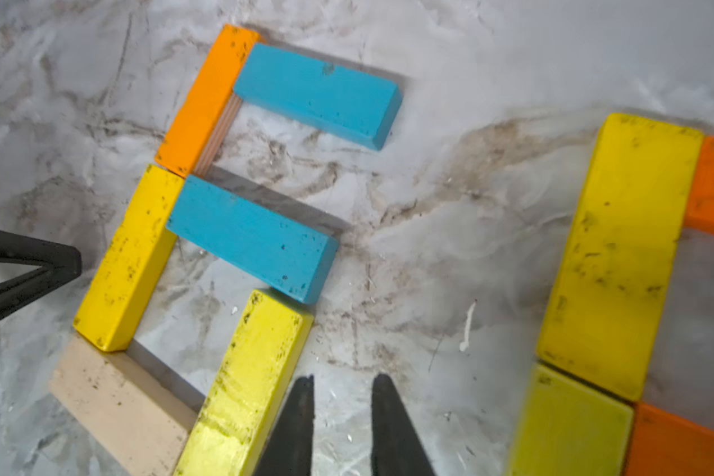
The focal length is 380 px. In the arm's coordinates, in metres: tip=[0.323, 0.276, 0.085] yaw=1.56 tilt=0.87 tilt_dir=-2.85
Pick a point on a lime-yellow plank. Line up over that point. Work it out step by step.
Lime-yellow plank: at (566, 454)
Where the gripper would land: (401, 372)
Gap right in the image ≈ 0.055 m
Gap up in the image ≈ -0.019 m
Image right, in the arm's axes = (cos(yaw), sin(yaw)) = (cos(1.56), sin(1.56)) = (0.011, 1.000)
Image up, in the arm's axes = (-sin(yaw), cos(yaw)) = (-1.000, 0.011)
Move = gap right × image right + gap up × image up = 0.055 × (0.011, 1.000) + (-0.019) × (-1.000, 0.011) = (0.020, 0.055) m
New position = tip + move = (0.323, 0.276) + (0.020, 0.055) = (0.343, 0.331) m
Length of the move = √(0.020² + 0.055²) = 0.059 m
Already lined up (within 0.02 m)? 0.059 ≥ 0.02, so no
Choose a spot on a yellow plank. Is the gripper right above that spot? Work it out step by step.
Yellow plank: at (604, 312)
Where the gripper would land: (401, 372)
Gap right in the image ≈ 0.073 m
Gap up in the image ≈ 0.021 m
Image right, in the arm's axes = (cos(yaw), sin(yaw)) = (cos(1.56), sin(1.56)) = (0.011, 1.000)
Image up, in the arm's axes = (-sin(yaw), cos(yaw)) = (-1.000, 0.011)
Move = gap right × image right + gap up × image up = 0.073 × (0.011, 1.000) + 0.021 × (-1.000, 0.011) = (-0.020, 0.073) m
New position = tip + move = (0.323, 0.276) + (-0.020, 0.073) = (0.303, 0.349) m
Length of the move = √((-0.020)² + 0.073²) = 0.076 m
Lined up (within 0.02 m)? 0.076 ≥ 0.02, so no
